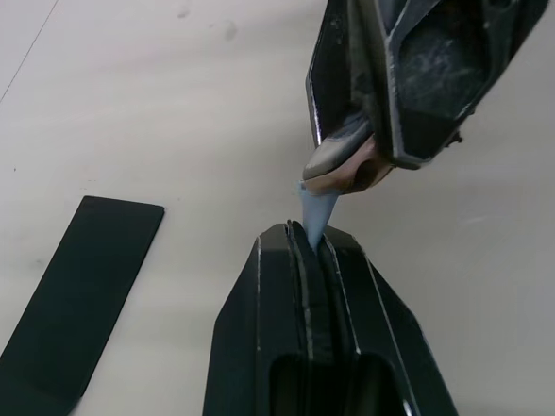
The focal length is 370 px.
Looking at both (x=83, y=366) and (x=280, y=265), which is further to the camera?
(x=83, y=366)

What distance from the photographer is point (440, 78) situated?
59 mm

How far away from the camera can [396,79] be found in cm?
6.2

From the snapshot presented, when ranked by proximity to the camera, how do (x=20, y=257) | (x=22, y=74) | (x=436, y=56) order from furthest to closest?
1. (x=22, y=74)
2. (x=20, y=257)
3. (x=436, y=56)

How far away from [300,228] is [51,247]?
0.17 metres

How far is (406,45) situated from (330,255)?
0.04m

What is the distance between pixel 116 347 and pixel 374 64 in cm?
15.3

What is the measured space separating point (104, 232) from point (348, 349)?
16.2cm

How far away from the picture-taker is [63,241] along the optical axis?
0.19 m

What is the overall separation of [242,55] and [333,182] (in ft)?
0.56

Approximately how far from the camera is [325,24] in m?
0.10

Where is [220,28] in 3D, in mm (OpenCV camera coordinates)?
(-37, -114, 235)

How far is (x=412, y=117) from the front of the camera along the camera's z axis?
63 mm

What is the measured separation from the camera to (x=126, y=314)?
0.16 metres

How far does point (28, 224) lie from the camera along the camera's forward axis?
203mm

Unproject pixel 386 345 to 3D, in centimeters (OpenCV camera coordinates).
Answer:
(1.7, 2.1, 5.7)

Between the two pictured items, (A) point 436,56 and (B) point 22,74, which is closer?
(A) point 436,56

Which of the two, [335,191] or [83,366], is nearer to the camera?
[335,191]

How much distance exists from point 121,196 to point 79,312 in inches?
2.39

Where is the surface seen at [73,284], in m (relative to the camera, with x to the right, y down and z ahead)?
(-0.098, 0.037, 0.174)

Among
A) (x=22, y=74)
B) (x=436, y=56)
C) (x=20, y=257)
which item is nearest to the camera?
(x=436, y=56)

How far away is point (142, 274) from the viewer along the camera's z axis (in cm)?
16.9

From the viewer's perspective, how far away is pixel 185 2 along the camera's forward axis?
10.26 inches
